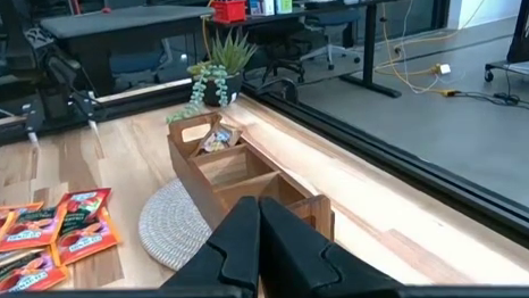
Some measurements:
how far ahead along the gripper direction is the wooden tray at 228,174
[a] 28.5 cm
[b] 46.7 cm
a
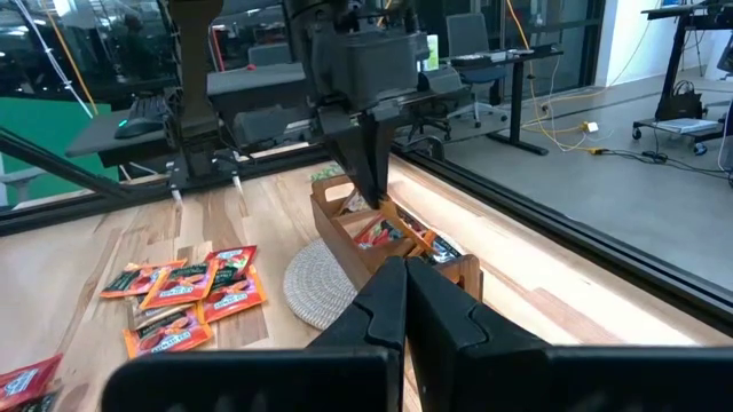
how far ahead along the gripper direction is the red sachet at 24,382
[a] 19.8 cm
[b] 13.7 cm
b
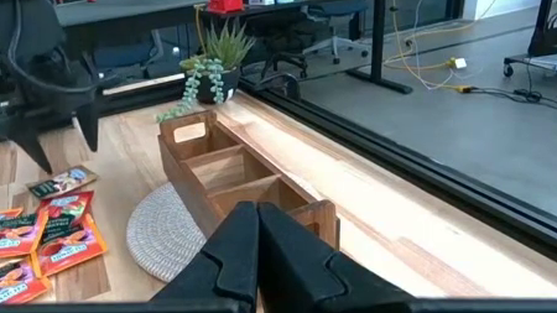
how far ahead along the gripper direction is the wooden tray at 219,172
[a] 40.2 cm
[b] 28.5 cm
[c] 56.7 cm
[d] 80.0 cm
b
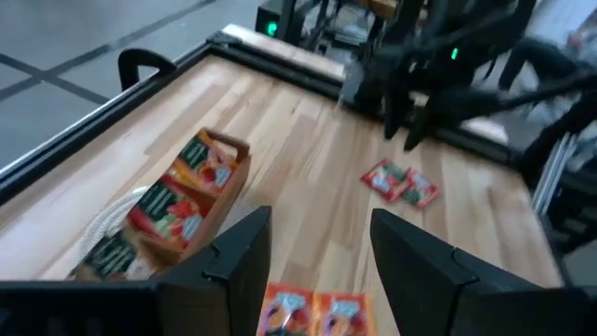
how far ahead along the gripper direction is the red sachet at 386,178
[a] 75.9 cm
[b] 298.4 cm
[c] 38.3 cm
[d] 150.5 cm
c
